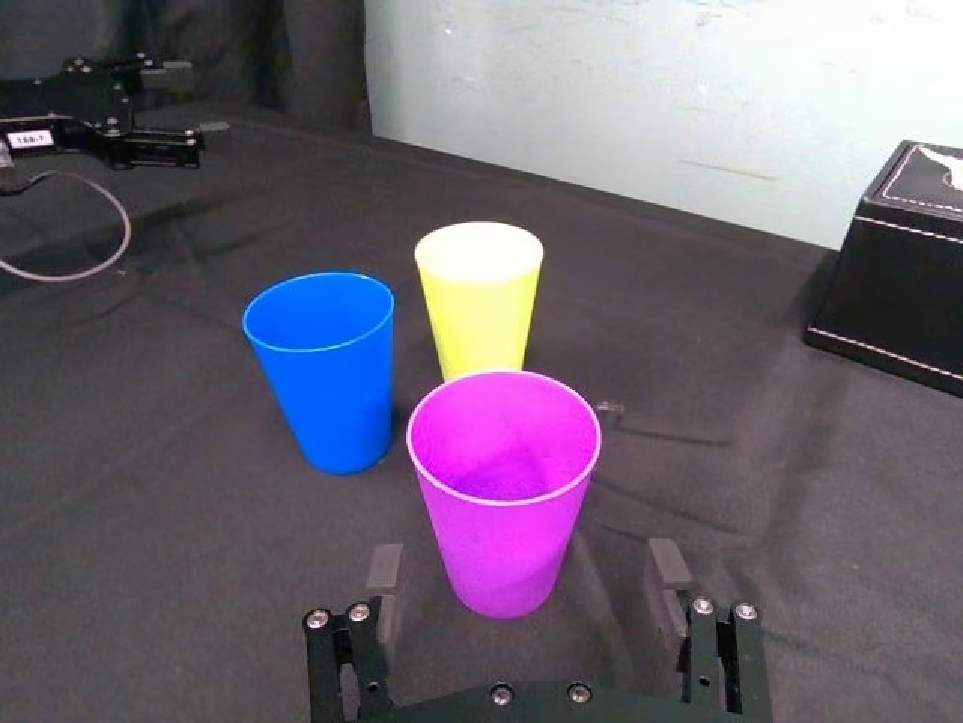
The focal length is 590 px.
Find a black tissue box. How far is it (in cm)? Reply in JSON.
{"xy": [902, 264], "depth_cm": 31.5}
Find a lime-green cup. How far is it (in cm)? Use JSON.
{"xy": [477, 298], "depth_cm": 27.6}
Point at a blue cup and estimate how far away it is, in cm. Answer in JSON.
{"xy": [321, 369], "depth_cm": 23.7}
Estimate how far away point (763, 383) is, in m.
0.341
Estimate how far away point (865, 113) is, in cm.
62.2
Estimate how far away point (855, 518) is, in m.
0.266
